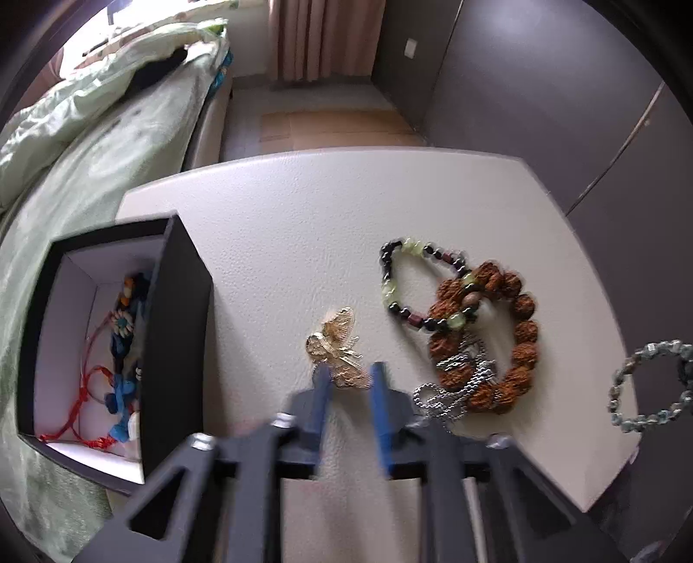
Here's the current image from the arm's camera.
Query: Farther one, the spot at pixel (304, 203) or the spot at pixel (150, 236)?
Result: the spot at pixel (304, 203)
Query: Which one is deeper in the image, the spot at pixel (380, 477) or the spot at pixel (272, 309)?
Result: the spot at pixel (272, 309)
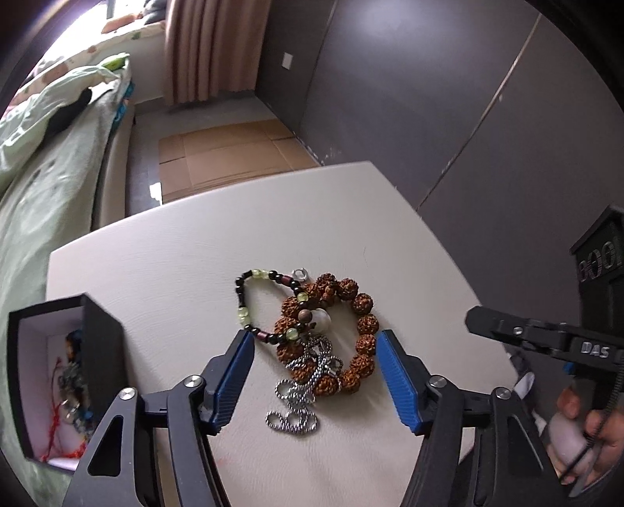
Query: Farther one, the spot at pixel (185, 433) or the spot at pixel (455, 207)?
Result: the spot at pixel (455, 207)
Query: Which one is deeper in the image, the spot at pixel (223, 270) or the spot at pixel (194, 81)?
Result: the spot at pixel (194, 81)
